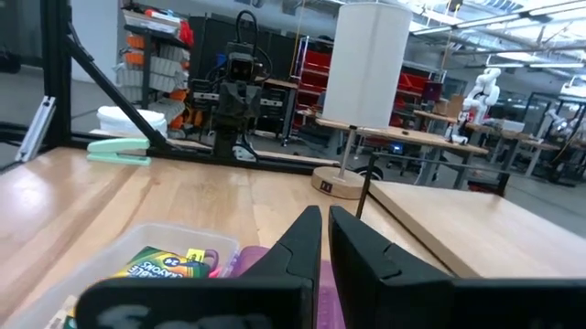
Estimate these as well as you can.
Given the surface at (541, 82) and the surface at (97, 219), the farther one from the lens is the surface at (541, 82).
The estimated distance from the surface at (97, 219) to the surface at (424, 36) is 18 ft.
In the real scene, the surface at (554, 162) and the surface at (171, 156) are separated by 20 ft, point to point.
